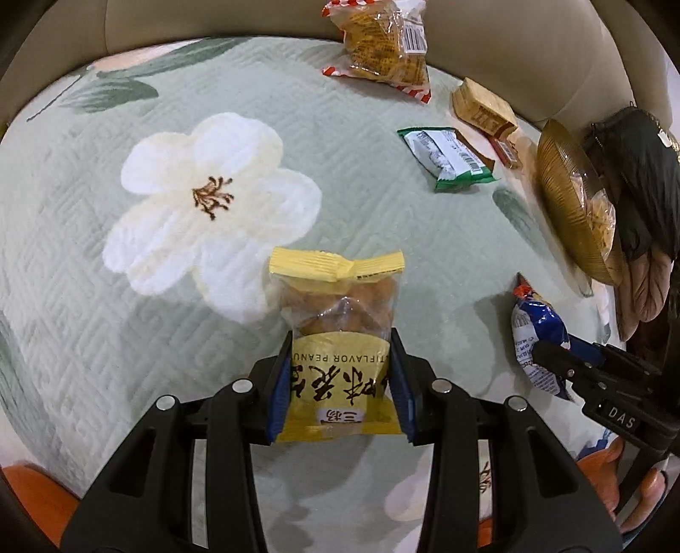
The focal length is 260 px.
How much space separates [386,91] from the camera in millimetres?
210

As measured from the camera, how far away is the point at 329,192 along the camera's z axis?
16.1cm

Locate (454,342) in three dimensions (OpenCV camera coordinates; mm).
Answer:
(79, 48, 163)

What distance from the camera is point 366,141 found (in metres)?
0.18

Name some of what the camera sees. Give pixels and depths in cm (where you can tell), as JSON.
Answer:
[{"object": "gold ribbed bowl", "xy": [560, 191]}, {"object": "clear red-edged snack bag", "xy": [382, 46]}, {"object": "yellow peanut packet", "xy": [337, 306], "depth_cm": 10.4}]

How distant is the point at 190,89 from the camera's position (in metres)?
0.14

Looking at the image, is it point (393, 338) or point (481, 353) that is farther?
point (481, 353)

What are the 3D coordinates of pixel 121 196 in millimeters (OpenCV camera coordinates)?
(-133, -46, 114)

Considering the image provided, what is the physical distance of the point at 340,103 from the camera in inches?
7.32

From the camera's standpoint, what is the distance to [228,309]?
4.89 inches

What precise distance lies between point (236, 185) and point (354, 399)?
0.13 metres

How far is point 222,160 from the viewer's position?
141 mm

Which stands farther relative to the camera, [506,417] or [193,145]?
[193,145]

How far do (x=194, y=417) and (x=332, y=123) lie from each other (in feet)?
0.65

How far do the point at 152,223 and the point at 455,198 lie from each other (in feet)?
0.73

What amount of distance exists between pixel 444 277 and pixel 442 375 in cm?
6.7

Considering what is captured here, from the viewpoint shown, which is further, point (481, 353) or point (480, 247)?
point (480, 247)

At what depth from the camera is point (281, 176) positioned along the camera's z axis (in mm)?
152
